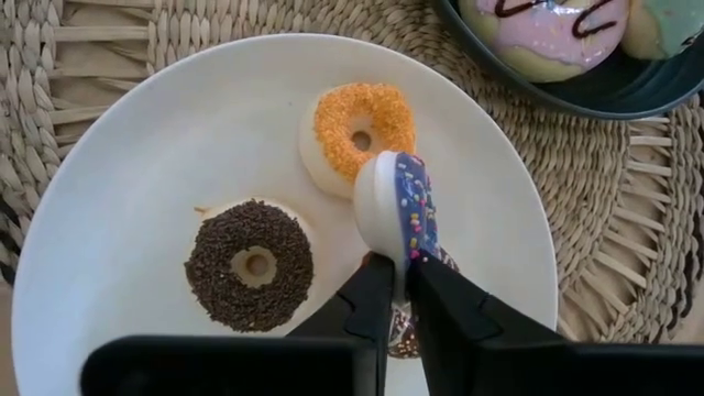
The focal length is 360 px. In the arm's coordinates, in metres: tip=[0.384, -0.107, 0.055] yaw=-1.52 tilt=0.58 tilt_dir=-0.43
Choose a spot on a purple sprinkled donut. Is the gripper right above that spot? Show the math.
Purple sprinkled donut: at (398, 209)
Spot straight below the gripper: (346, 262)
Offset right in the image ≈ -0.003 m
Offset up in the image ≈ 0.014 m
Image right, in the arm's axes = (cos(yaw), sin(yaw)) = (cos(-1.52), sin(-1.52)) = (0.051, -0.999)
Image up, in the arm's axes = (-sin(yaw), cos(yaw)) = (0.999, 0.051)
Move = offset right × image right + offset up × image up = -0.003 × (0.051, -0.999) + 0.014 × (0.999, 0.051) = (0.014, 0.004) m
Goal = tip + move = (0.384, -0.107) + (0.014, 0.004) = (0.398, -0.103) m
Length of the move = √(0.014² + 0.004²) = 0.015 m
Lined up (within 0.02 m)? 0.015 < 0.02, so yes
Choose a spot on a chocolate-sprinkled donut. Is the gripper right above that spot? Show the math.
Chocolate-sprinkled donut: at (248, 264)
Spot straight below the gripper: (346, 262)
Offset right in the image ≈ -0.041 m
Offset up in the image ≈ -0.001 m
Image right, in the arm's axes = (cos(yaw), sin(yaw)) = (cos(-1.52), sin(-1.52)) = (0.051, -0.999)
Image up, in the arm's axes = (-sin(yaw), cos(yaw)) = (0.999, 0.051)
Move = offset right × image right + offset up × image up = -0.041 × (0.051, -0.999) + (-0.001) × (0.999, 0.051) = (-0.003, 0.041) m
Goal = tip + move = (0.384, -0.107) + (-0.003, 0.041) = (0.381, -0.066) m
Length of the move = √((-0.003)² + 0.041²) = 0.041 m
Lined up (within 0.02 m)? 0.041 ≥ 0.02, so no
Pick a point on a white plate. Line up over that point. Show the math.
White plate: at (131, 165)
Spot straight below the gripper: (346, 262)
Offset right in the image ≈ -0.082 m
Offset up in the image ≈ 0.033 m
Image right, in the arm's axes = (cos(yaw), sin(yaw)) = (cos(-1.52), sin(-1.52)) = (0.051, -0.999)
Image up, in the arm's axes = (-sin(yaw), cos(yaw)) = (0.999, 0.051)
Move = offset right × image right + offset up × image up = -0.082 × (0.051, -0.999) + 0.033 × (0.999, 0.051) = (0.029, 0.084) m
Goal = tip + move = (0.384, -0.107) + (0.029, 0.084) = (0.413, -0.023) m
Length of the move = √(0.029² + 0.084²) = 0.089 m
Lined up before moving (within 0.02 m)? 0.089 ≥ 0.02, so no
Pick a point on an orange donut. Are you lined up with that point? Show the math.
Orange donut: at (354, 131)
Spot straight below the gripper: (346, 262)
Offset right in the image ≈ -0.003 m
Offset up in the image ≈ 0.050 m
Image right, in the arm's axes = (cos(yaw), sin(yaw)) = (cos(-1.52), sin(-1.52)) = (0.051, -0.999)
Image up, in the arm's axes = (-sin(yaw), cos(yaw)) = (0.999, 0.051)
Move = offset right × image right + offset up × image up = -0.003 × (0.051, -0.999) + 0.050 × (0.999, 0.051) = (0.050, 0.006) m
Goal = tip + move = (0.384, -0.107) + (0.050, 0.006) = (0.434, -0.101) m
Length of the move = √(0.050² + 0.006²) = 0.050 m
Lined up (within 0.02 m)? 0.050 ≥ 0.02, so no
